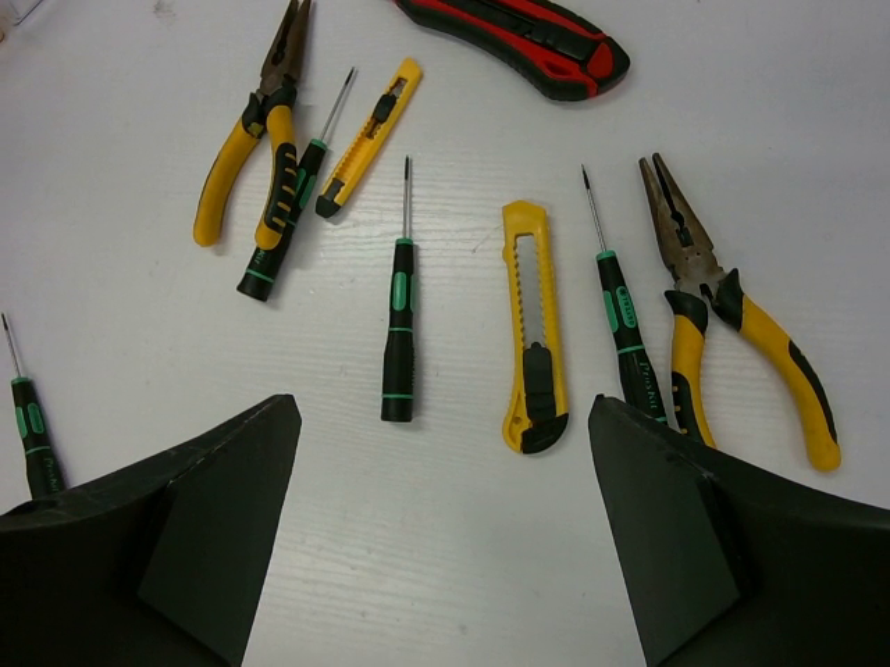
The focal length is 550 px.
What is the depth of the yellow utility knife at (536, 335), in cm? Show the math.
True size ≈ 12.3 cm
Opposite edges: (536, 206), (536, 453)
Size in pixels = 453 - 206 = 247 px
Depth = focal length × true size / size in pixels = 550 × 12.3 / 247 = 27.4 cm
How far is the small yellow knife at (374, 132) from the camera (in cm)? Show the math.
True size ≈ 10.0 cm
Opposite edges: (321, 216), (418, 65)
Size in pixels = √((418 - 321)² + (216 - 65)²) = 179 px
Depth = focal length × true size / size in pixels = 550 × 10.0 / 179 = 30.7 cm
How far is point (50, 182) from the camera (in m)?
0.36
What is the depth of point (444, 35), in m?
0.31
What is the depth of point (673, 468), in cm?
9.2
